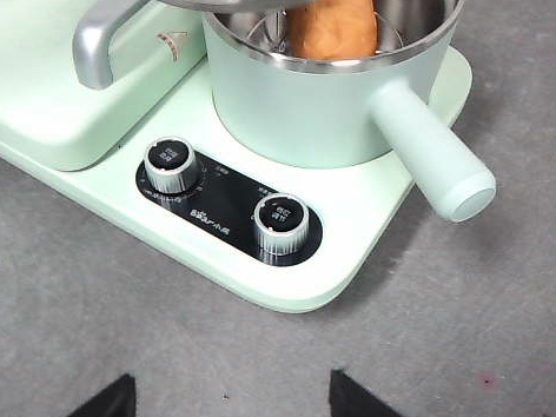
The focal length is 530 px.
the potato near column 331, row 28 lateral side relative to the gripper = right
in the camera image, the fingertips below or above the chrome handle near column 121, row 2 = below
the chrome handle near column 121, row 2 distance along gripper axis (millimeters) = 275
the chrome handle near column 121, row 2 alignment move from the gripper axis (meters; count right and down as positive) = -0.069, -0.104
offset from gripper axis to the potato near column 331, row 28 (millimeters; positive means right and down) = 58, -87
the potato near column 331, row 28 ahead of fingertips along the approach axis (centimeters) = 22.9
